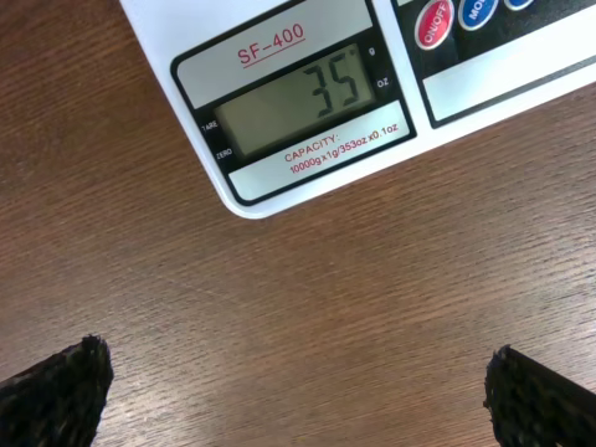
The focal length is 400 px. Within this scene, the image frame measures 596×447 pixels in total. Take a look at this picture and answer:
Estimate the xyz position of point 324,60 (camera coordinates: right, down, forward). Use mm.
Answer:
(9, -54, 132)

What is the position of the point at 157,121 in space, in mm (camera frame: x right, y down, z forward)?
(-56, -41, 161)

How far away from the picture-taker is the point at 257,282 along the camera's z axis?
0.174 meters

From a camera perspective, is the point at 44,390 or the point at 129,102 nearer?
the point at 44,390

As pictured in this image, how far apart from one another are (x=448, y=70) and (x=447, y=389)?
0.445ft

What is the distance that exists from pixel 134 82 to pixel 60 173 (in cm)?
5.0

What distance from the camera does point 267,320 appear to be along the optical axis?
178 millimetres

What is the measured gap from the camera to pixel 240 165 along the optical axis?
0.146 metres

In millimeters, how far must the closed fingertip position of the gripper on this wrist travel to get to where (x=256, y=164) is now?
77

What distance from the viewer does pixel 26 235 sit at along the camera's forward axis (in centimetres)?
17.7

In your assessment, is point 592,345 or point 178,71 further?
point 592,345

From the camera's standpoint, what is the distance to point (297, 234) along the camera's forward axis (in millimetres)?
168

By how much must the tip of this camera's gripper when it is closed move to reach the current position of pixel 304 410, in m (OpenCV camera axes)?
(0.002, 0.054, 0.093)

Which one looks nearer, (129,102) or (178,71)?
(178,71)

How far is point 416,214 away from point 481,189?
2.7 cm

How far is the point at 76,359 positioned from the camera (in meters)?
0.083

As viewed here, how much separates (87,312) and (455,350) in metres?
0.166

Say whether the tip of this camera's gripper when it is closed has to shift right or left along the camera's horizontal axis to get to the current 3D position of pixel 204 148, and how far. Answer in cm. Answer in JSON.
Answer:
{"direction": "left", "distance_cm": 3.4}

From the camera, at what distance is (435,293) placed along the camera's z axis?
0.169 m

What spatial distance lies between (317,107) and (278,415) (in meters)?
0.141

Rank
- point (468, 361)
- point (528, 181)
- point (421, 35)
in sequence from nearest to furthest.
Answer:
point (421, 35)
point (528, 181)
point (468, 361)

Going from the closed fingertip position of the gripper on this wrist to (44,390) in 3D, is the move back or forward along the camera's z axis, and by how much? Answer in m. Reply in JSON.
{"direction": "back", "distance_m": 0.023}

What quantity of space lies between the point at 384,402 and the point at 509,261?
0.278ft

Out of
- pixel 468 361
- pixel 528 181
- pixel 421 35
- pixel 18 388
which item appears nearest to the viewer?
pixel 18 388

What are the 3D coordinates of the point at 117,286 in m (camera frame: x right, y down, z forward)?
(-0.080, 0.028, 0.180)

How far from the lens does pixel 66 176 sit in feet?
0.556

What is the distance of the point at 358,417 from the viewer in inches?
7.36
